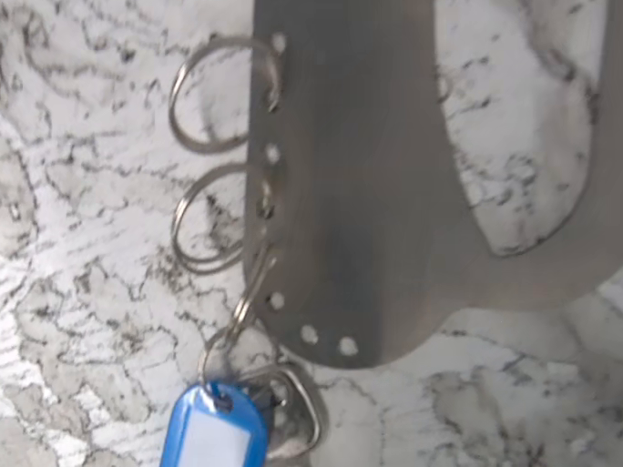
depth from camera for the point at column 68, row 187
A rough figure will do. Depth: 5 inches.
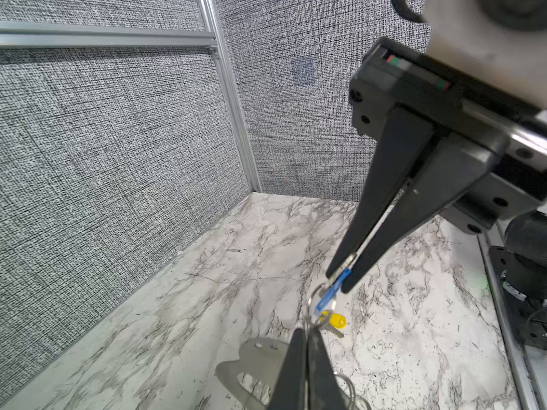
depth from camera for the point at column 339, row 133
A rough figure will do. Depth: 27 inches.
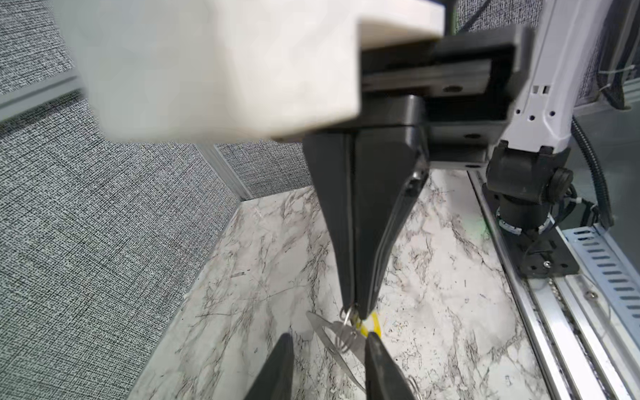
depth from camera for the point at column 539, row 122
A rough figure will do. Depth: 11 inches.
